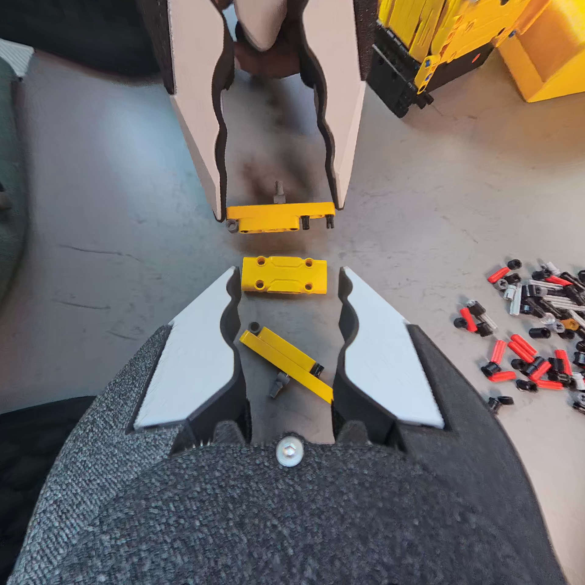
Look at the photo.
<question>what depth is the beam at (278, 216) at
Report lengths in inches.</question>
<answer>6.2 inches</answer>
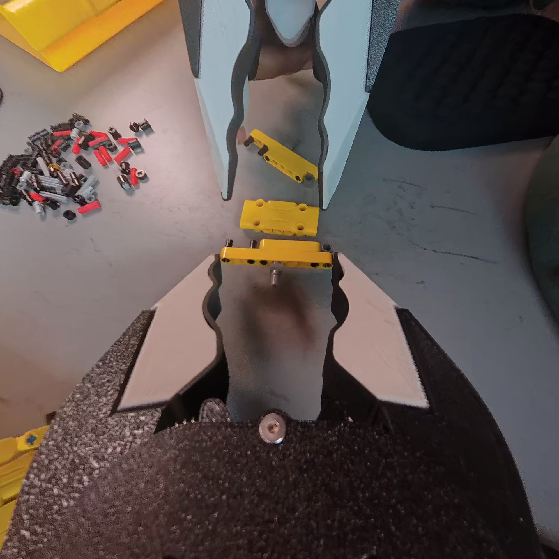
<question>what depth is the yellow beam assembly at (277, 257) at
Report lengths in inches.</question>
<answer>5.7 inches</answer>
